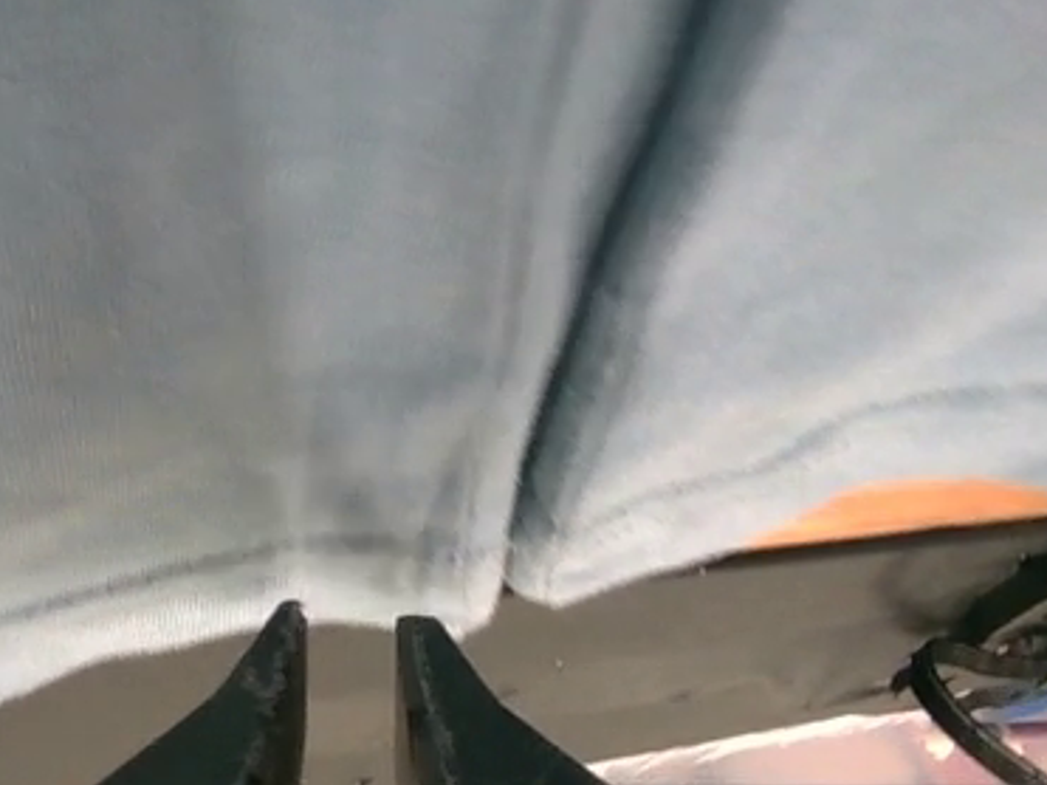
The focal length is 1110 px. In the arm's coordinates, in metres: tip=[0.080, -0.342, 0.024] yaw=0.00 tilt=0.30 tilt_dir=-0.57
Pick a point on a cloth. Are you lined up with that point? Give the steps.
Cloth: at (49, 244)
Going straight down, the gripper lands at: (337, 561)
Offset right in the image ~ -0.024 m
Offset up in the image ~ 0.063 m
Image right, in the arm's axes = (cos(yaw), sin(yaw)) = (cos(0.00), sin(0.00)) = (1.000, 0.000)
Image up, in the arm's axes = (-sin(yaw), cos(yaw)) = (0.000, 1.000)
Move = offset right * image right + offset up * image up = -0.024 * (1.000, 0.000) + 0.063 * (0.000, 1.000) = (-0.024, 0.063) m
New position = tip + move = (0.080, -0.342) + (-0.024, 0.063) = (0.056, -0.279) m
Distance to move = sqrt((-0.024)**2 + 0.063**2) = 0.067 m
Lined up (within 0.02 m)? 0.067 >= 0.02, so no
